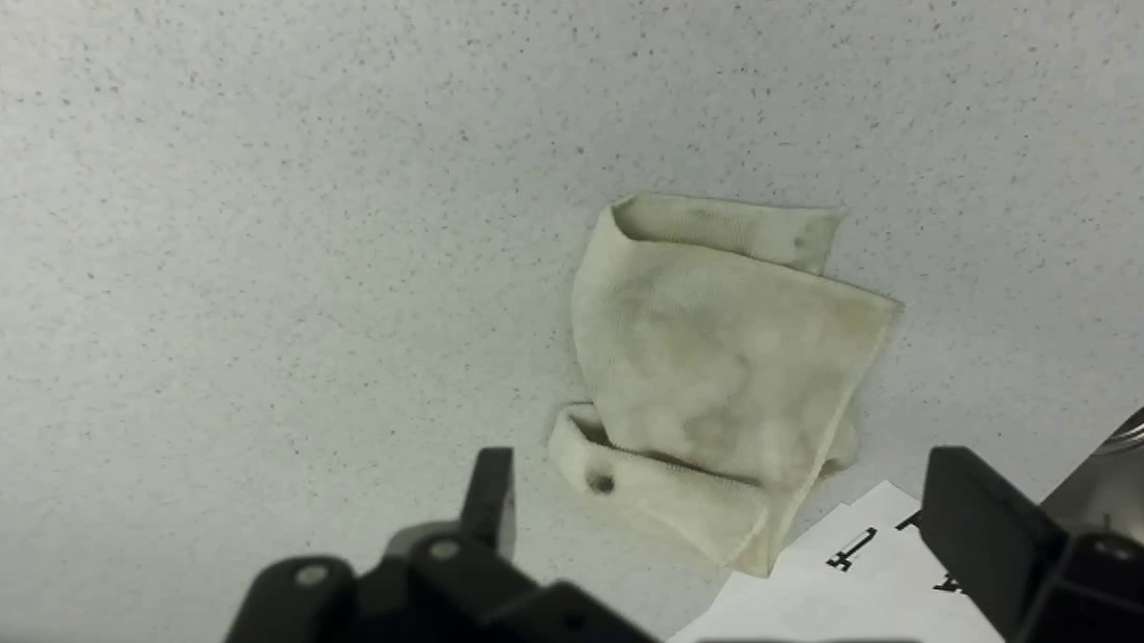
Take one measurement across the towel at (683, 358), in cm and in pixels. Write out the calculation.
Actual size ~ 15.0 cm
Opposite edges: (573, 325), (848, 409)
Size in pixels = sqrt((848 - 573)**2 + (409 - 325)**2) = 288 px
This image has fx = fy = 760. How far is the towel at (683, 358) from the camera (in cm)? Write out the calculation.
Distance from the camera = focal length * actual size / size in pixels = 760 * 15.0 / 288 = 39.6 cm
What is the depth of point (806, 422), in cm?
39.0
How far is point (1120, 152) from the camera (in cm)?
33.3
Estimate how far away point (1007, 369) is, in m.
0.406
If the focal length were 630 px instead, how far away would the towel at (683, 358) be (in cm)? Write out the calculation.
Distance from the camera = focal length * actual size / size in pixels = 630 * 15.0 / 288 = 32.8 cm
